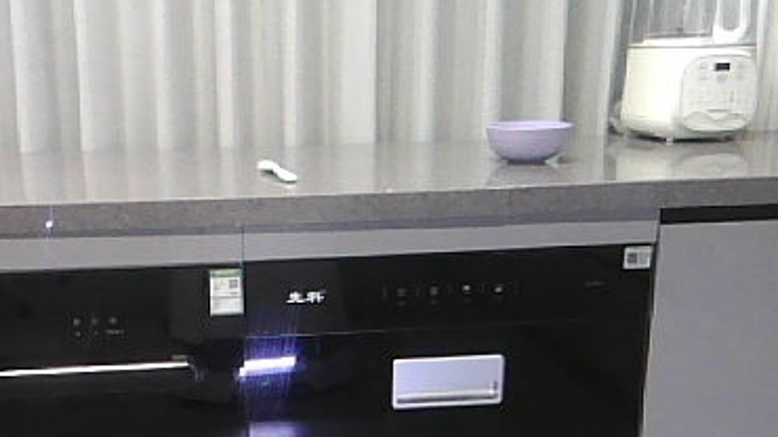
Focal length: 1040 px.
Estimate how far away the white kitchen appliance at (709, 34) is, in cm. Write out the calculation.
Physical span ≈ 23.4 cm
Opposite edges: (628, 33), (755, 35)
Span in the image = √((755 − 628)² + (35 − 33)²) = 127 px
Distance from the camera = focal length × physical span / span in the image = 1040 × 23.4 / 127 = 191.6 cm
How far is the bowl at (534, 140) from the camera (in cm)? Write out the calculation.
Physical span ≈ 11.7 cm
Opposite edges: (488, 140), (566, 140)
Span in the image = 566 − 488 = 78 px
Distance from the camera = focal length × physical span / span in the image = 1040 × 11.7 / 78 = 156.0 cm
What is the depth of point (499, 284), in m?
1.476
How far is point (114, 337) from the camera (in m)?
1.432
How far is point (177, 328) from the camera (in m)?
1.440
